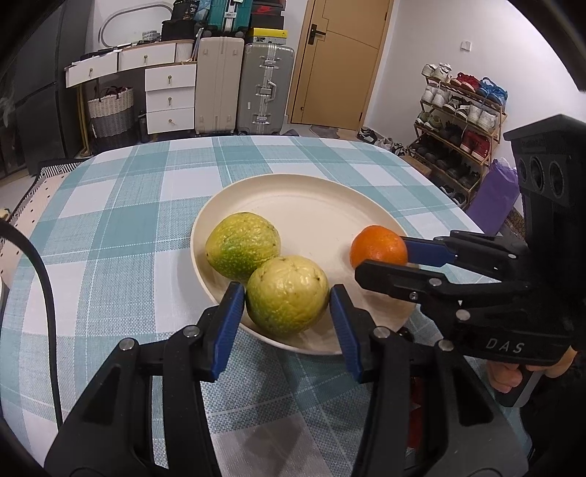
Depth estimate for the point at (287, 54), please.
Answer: Looks like 61.6 in.
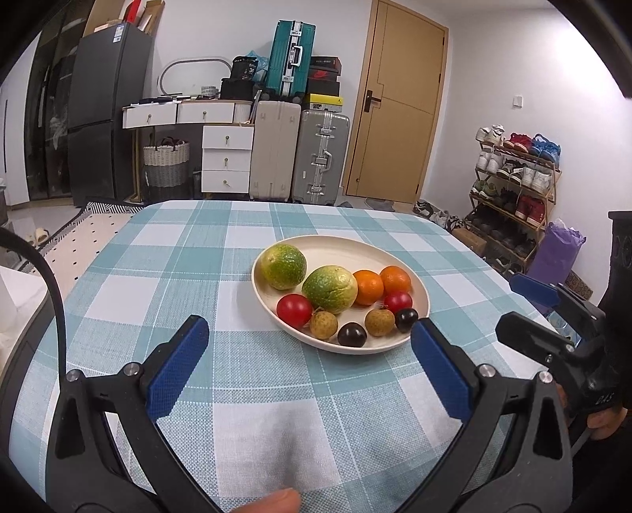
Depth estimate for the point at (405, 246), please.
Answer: Looks like 19.6 in.
